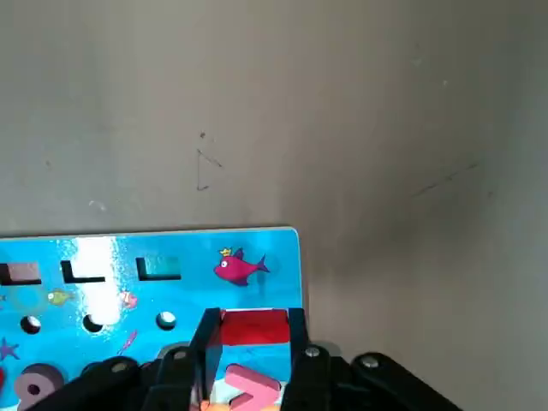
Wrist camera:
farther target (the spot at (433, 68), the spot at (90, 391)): the spot at (433, 68)
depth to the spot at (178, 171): 18 cm
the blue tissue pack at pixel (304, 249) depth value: blue tissue pack not found
